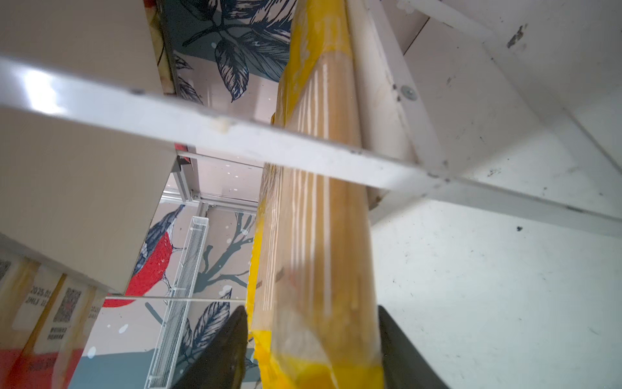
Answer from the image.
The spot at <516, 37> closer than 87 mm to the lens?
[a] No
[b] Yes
[a]
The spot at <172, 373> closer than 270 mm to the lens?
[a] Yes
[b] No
[b]
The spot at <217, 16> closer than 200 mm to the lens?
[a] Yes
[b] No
[b]
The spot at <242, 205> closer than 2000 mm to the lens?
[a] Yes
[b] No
[a]
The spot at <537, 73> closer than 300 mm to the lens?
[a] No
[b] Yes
[b]
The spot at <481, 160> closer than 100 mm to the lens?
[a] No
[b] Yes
[a]
